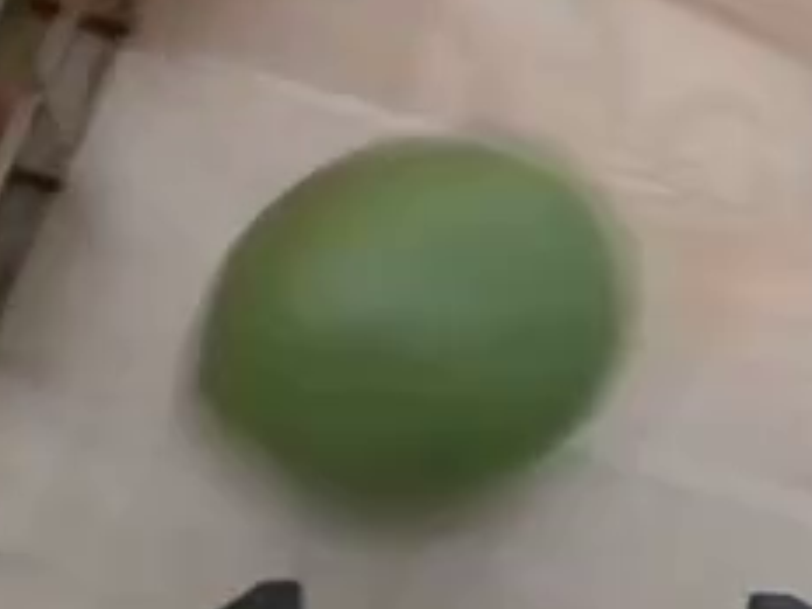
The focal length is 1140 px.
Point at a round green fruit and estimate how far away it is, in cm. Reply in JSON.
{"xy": [414, 316], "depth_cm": 14.1}
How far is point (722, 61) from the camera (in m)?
0.19
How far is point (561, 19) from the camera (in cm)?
18.7
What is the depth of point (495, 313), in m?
0.14
